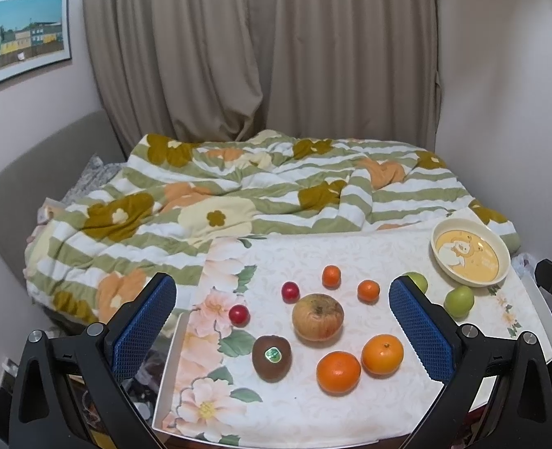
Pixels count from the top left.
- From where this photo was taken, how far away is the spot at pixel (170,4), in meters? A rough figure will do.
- That's 0.89 meters.
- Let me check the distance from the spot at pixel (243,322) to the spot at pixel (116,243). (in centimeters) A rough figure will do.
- Around 69 centimeters, point to point.
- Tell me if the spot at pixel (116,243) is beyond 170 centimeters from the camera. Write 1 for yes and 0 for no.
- 0
